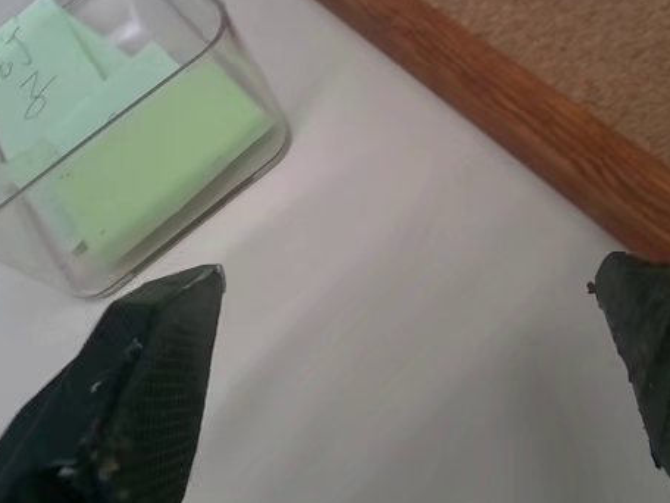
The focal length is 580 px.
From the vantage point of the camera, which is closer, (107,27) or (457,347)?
(457,347)

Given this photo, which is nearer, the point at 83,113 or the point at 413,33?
the point at 413,33

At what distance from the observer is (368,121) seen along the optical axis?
0.20 metres

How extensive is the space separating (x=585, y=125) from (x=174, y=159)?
12.8cm

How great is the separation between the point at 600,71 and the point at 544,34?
0.074 feet

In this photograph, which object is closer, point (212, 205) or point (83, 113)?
point (212, 205)

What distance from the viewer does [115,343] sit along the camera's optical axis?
0.07m

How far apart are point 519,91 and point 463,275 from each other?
0.06 meters

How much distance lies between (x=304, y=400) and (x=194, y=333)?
76mm

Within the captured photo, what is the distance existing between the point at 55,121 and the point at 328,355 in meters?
0.14

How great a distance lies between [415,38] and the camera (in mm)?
188

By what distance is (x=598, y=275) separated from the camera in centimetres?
10.3

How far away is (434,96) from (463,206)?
0.140 feet

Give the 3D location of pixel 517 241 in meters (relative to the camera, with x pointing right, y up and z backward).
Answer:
(0.052, 0.003, -0.163)

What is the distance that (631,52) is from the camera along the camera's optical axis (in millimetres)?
166

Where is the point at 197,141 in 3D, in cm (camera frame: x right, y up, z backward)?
(-4.6, 3.7, -19.4)

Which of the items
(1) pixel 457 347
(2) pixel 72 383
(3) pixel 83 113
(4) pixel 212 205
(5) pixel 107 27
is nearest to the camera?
(2) pixel 72 383

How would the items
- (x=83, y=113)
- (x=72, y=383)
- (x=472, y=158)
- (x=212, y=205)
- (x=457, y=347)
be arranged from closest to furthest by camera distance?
1. (x=72, y=383)
2. (x=457, y=347)
3. (x=472, y=158)
4. (x=212, y=205)
5. (x=83, y=113)

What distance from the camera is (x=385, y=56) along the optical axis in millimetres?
202

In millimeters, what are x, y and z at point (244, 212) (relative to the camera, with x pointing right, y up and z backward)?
(-30, 13, -195)

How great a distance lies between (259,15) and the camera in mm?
229

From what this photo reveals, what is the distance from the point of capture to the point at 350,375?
0.16 metres

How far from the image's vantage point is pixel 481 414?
5.60 inches
